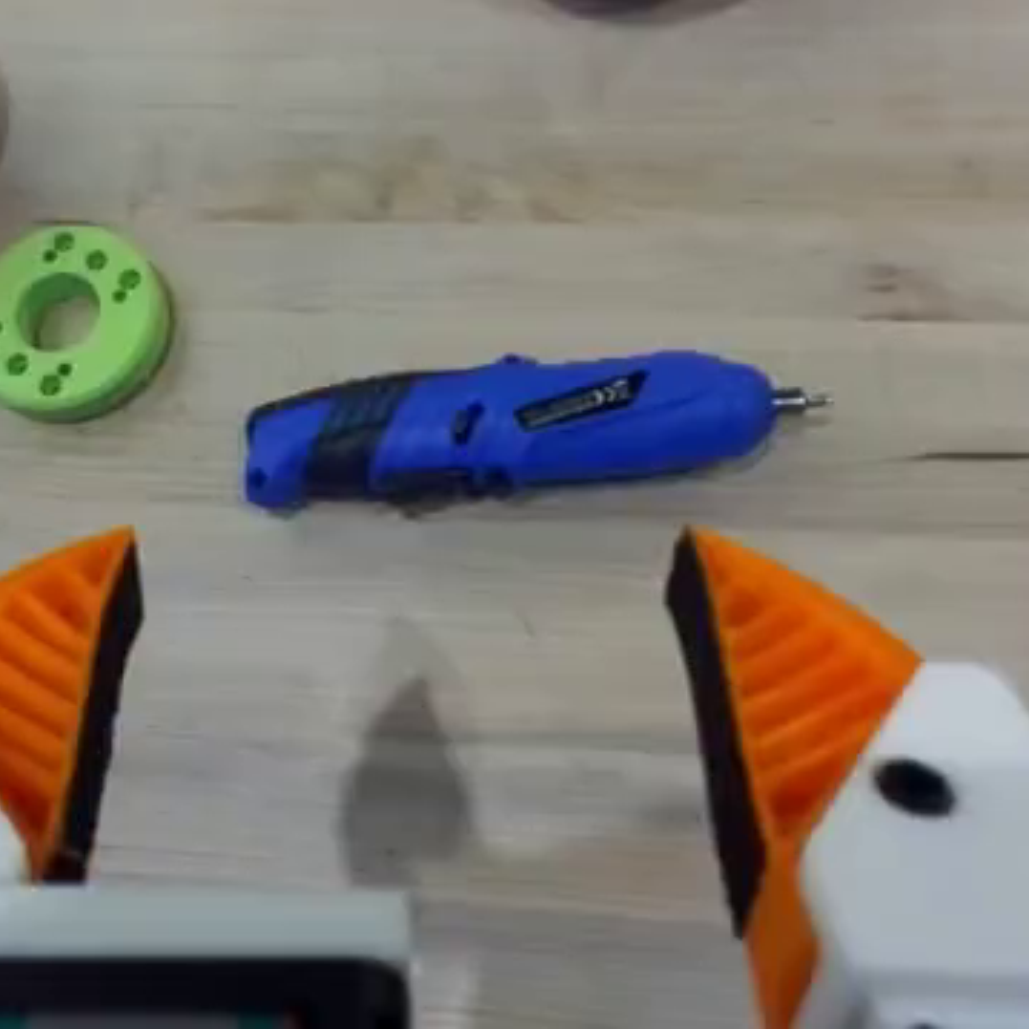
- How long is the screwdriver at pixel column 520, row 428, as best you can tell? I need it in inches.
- 8.8 inches.
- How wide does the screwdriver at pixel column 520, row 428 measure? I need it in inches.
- 2.0 inches.
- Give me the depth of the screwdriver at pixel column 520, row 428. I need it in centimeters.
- 39.0 centimeters.
